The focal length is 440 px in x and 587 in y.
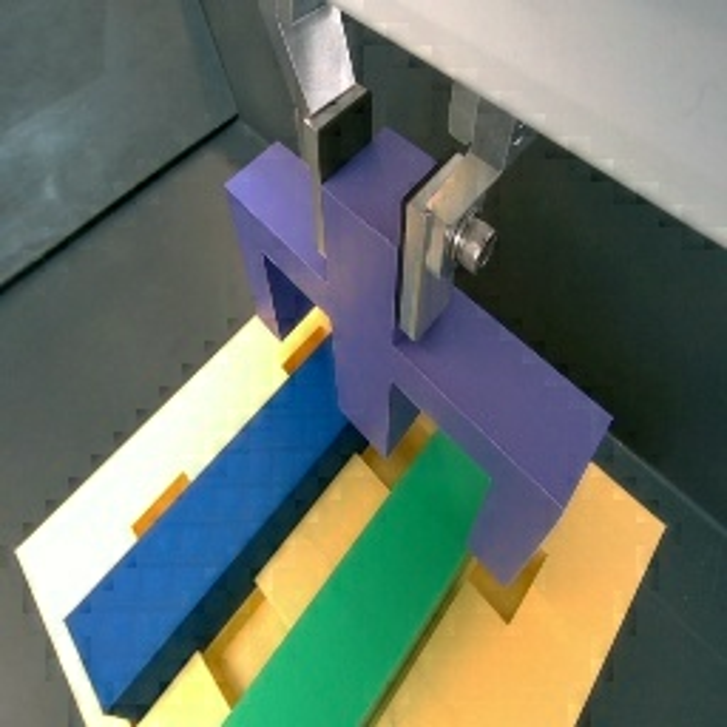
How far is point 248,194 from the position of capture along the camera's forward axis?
0.18m

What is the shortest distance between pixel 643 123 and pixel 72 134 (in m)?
0.48

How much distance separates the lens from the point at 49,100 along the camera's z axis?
398 mm

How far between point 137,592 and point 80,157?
13.80 inches

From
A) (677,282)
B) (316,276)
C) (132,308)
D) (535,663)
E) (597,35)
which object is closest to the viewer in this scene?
(597,35)

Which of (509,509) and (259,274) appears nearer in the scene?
(509,509)

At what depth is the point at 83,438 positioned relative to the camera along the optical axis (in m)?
0.31

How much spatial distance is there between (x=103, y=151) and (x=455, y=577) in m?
0.42

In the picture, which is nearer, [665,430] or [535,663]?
[535,663]

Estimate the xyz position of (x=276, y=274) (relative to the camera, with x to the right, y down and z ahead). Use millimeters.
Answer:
(-37, -31, 207)

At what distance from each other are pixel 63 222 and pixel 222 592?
13.31 inches

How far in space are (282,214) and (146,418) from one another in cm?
20.1

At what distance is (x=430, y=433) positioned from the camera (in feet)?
0.80

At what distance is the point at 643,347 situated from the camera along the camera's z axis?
0.26 m

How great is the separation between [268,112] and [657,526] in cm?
40.1

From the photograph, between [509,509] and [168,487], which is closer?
[509,509]

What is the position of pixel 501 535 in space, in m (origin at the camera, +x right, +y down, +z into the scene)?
(0.052, 0.046, 0.158)

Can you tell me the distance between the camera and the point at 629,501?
0.22m

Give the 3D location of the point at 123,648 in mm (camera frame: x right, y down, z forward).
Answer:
(-93, 87, 177)

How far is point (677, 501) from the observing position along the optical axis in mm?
273

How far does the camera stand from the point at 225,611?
0.21 m

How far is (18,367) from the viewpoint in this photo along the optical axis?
1.134 ft

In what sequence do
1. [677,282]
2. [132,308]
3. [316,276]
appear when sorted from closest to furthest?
1. [316,276]
2. [677,282]
3. [132,308]
